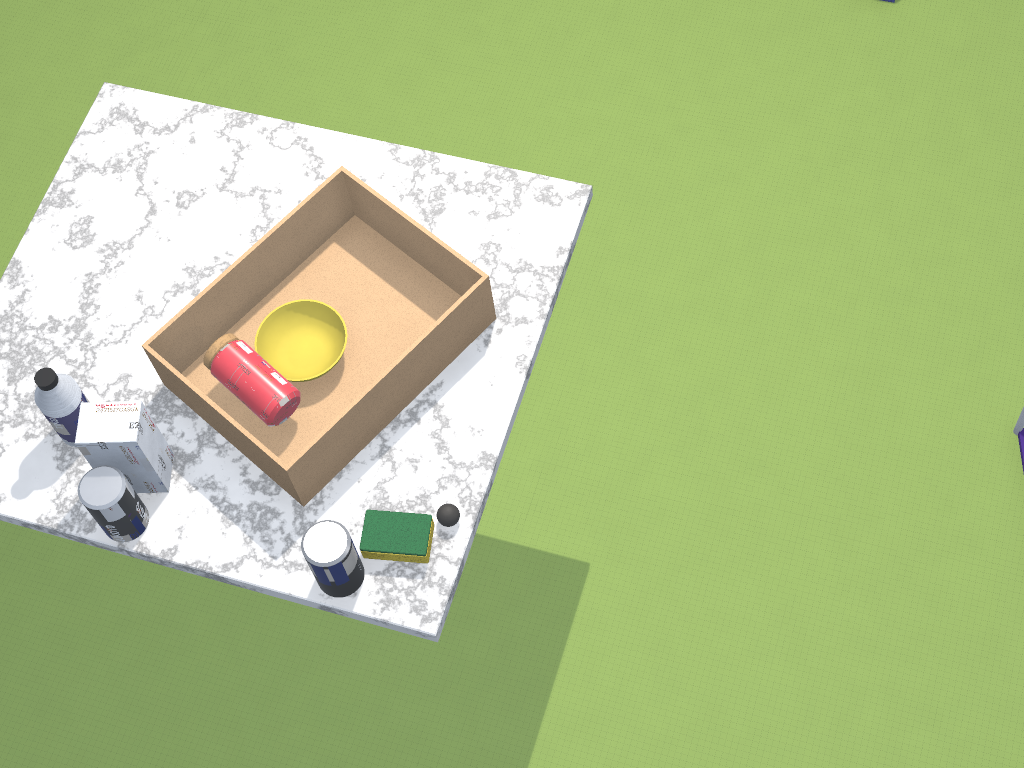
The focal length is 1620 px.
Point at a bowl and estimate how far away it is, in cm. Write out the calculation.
Location: (302, 339)
Endpoints: (273, 367), (333, 308)
Size in pixels = √((333 − 273)² + (367 − 308)²) = 84 px
True size ≈ 12.3 cm
Depth = focal length × true size / size in pixels = 1620 × 12.3 / 84 = 237.2 cm
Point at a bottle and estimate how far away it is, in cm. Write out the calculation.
Location: (59, 402)
Endpoints: (46, 416), (81, 390)
Size in pixels = √((81 − 46)² + (416 − 390)²) = 44 px
True size ≈ 6.0 cm
Depth = focal length × true size / size in pixels = 1620 × 6.0 / 44 = 220.9 cm
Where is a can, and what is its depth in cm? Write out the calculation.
Location: (113, 503)
Endpoints: (93, 517), (133, 489)
Size in pixels = √((133 − 93)² + (517 − 489)²) = 49 px
True size ≈ 6.5 cm
Depth = focal length × true size / size in pixels = 1620 × 6.5 / 49 = 214.9 cm
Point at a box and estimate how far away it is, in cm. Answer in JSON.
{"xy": [125, 443], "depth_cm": 216.4}
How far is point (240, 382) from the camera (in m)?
2.28
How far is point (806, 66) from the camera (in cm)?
360.8
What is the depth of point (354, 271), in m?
2.45
